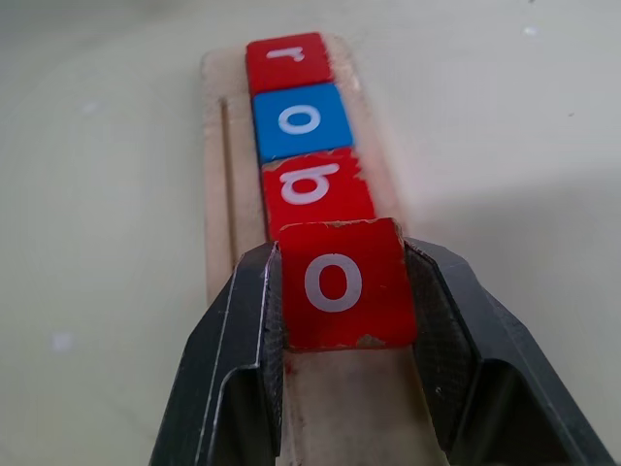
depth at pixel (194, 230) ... 12 centimetres
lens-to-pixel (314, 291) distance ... 9 centimetres
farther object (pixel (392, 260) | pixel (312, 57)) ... Pixel (312, 57)
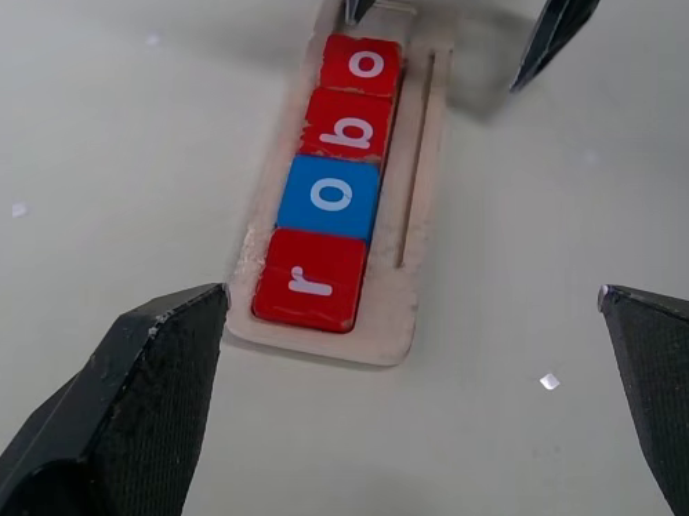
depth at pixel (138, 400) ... 7 centimetres
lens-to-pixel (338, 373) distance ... 17 centimetres
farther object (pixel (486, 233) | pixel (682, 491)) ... Pixel (486, 233)
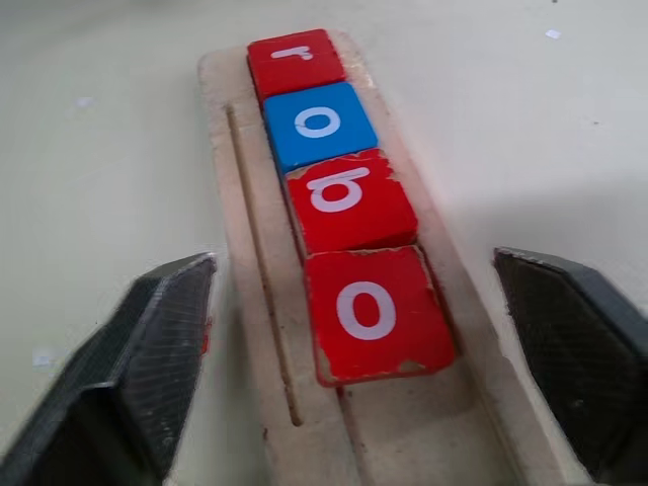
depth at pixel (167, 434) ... 7 centimetres
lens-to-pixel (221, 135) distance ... 13 centimetres
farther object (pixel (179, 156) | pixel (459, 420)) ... Pixel (179, 156)
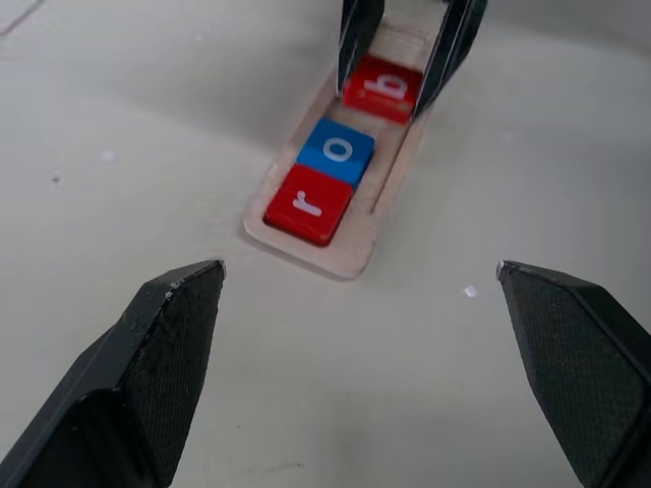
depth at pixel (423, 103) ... 17 centimetres
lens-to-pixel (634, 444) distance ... 6 centimetres
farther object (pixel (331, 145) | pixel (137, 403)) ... Pixel (331, 145)
